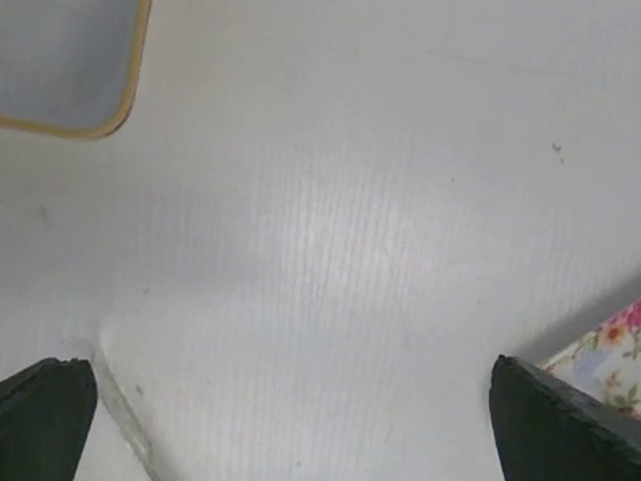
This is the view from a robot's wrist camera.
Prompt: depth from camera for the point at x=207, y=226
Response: About 32.2 centimeters.

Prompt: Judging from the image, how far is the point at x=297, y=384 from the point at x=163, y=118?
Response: Around 14.2 centimeters, point to point.

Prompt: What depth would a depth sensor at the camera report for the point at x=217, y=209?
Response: Looks like 32.2 centimeters.

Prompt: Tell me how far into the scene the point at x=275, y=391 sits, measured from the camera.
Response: Close to 34.2 centimeters.

